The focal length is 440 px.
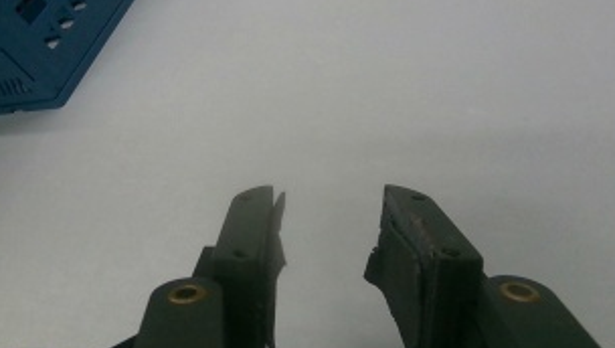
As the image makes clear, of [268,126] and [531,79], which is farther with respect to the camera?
[268,126]

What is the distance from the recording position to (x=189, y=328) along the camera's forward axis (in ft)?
0.198

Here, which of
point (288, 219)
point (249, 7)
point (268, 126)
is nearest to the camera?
point (288, 219)

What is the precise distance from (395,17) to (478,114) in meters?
0.077

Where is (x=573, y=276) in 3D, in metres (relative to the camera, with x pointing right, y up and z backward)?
(0.075, -0.029, -0.125)

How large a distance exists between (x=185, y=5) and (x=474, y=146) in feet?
0.741

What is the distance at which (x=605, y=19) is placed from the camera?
0.580 feet

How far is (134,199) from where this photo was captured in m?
0.203

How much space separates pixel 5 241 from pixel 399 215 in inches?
8.43

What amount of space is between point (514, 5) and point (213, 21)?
6.64 inches

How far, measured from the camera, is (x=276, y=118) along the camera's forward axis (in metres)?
0.204

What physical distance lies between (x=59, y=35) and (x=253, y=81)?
0.477ft

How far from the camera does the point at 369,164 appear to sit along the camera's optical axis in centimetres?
17.2

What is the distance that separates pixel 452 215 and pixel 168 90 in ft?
0.560

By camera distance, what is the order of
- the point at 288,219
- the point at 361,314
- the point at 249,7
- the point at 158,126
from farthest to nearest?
the point at 249,7, the point at 158,126, the point at 288,219, the point at 361,314

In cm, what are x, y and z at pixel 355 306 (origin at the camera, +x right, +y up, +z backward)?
(1.5, -4.3, -14.0)

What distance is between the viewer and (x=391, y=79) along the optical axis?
19.5 cm

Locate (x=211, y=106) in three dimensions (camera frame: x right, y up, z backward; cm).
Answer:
(-4.9, 3.5, -22.5)

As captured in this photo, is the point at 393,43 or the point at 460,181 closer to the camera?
the point at 460,181

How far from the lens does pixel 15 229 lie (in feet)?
0.715

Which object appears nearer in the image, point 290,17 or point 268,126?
point 268,126

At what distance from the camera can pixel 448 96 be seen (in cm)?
17.9

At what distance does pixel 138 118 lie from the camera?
240mm
